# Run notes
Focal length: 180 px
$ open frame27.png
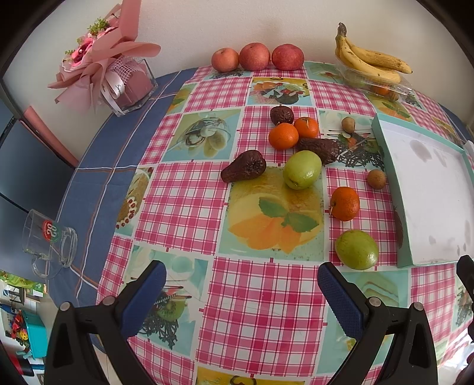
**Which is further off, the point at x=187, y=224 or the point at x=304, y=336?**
The point at x=187, y=224.

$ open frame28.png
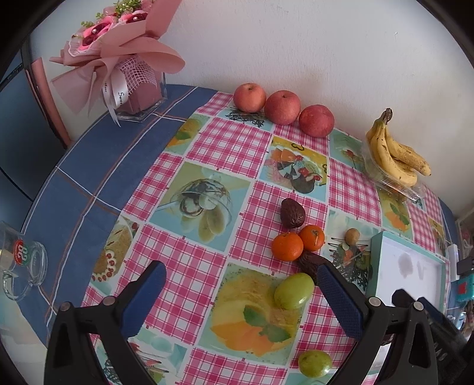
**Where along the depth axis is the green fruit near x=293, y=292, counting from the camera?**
0.177 m.

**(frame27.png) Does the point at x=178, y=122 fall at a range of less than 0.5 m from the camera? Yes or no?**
Yes.

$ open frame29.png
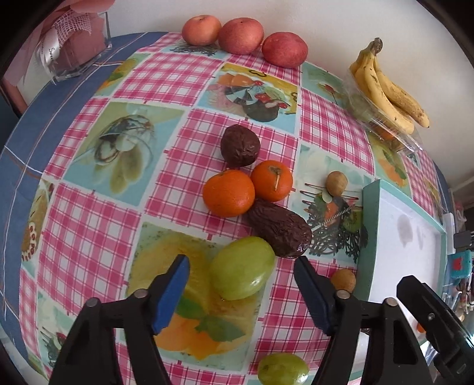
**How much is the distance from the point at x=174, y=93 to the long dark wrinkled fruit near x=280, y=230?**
0.191 m.

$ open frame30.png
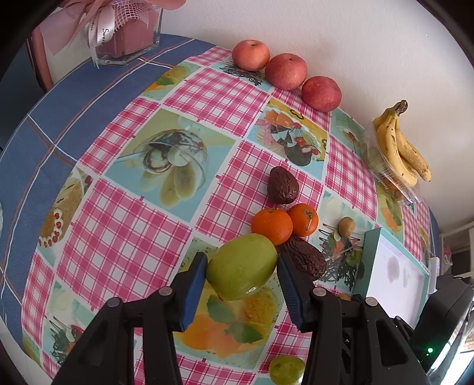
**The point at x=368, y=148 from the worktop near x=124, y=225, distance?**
0.382 m.

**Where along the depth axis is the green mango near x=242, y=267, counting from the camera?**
0.101 m.

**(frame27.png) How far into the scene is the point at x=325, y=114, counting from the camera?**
0.246 m.

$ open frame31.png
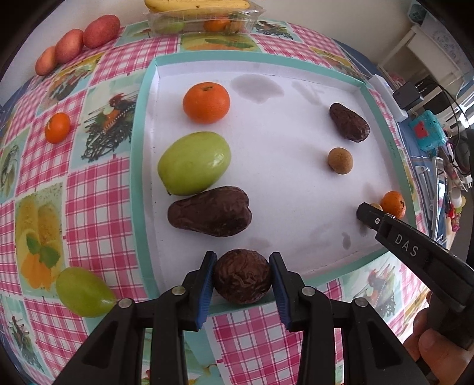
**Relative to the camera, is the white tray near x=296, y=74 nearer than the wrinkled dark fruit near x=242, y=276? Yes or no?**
No.

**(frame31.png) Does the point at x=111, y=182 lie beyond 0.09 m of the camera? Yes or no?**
Yes.

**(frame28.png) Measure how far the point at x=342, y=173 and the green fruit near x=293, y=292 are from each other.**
0.245 m.

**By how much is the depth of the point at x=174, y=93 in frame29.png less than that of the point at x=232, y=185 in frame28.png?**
0.095 m.

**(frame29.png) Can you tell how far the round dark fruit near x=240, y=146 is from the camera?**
0.140 m.

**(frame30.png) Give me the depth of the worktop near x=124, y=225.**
0.150 m.

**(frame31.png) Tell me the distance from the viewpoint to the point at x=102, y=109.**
0.134 m.

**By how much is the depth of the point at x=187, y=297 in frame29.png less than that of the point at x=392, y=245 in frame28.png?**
0.112 m.

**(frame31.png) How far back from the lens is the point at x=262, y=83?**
0.169 m.

